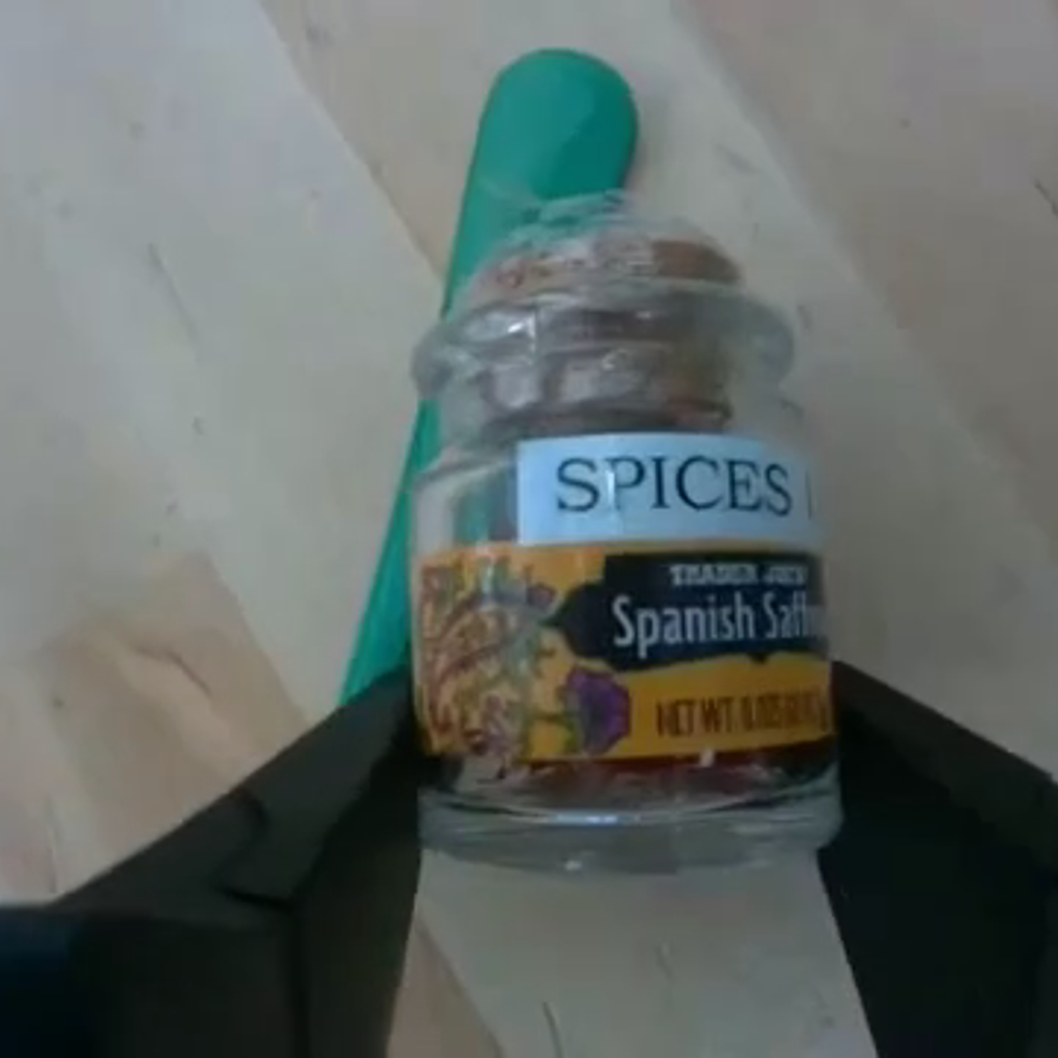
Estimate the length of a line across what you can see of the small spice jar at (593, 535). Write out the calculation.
True size ≈ 3.8 cm
Opposite edges: (413, 544), (818, 524)
Size in the image = √((818 - 413)² + (544 - 524)²) = 405 px
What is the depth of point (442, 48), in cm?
12.8
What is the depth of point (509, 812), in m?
0.080
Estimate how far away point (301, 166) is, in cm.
12.7
